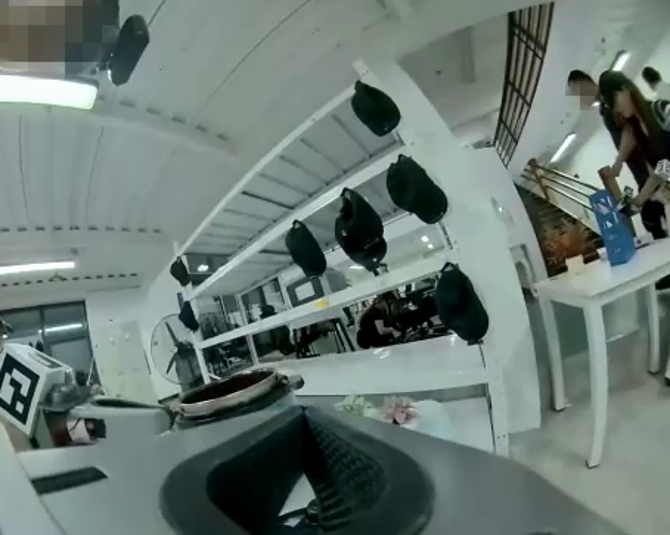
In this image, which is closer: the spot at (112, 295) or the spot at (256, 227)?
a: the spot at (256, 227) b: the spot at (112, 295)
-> a
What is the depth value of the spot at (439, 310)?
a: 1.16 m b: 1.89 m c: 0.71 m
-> c
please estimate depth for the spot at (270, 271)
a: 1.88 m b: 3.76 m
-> a
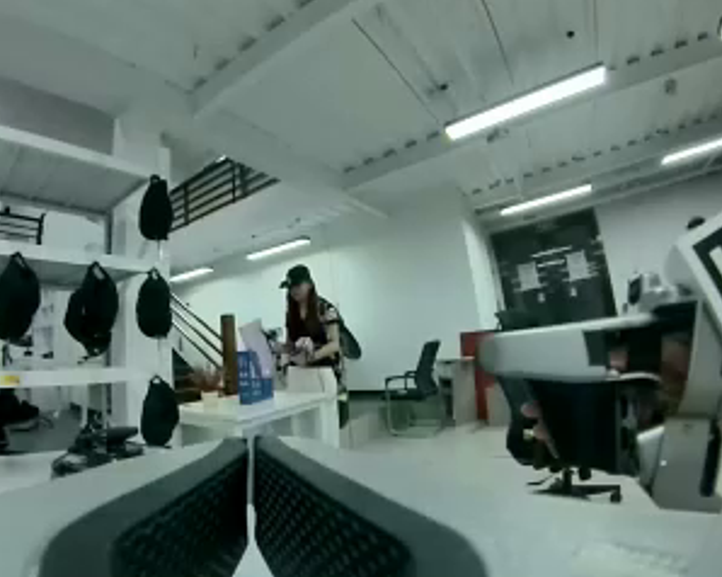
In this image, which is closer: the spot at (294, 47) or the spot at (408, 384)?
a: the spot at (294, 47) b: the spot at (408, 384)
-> a
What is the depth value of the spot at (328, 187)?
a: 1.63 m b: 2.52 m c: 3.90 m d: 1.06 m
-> c
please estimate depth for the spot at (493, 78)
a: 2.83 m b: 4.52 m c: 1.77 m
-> a
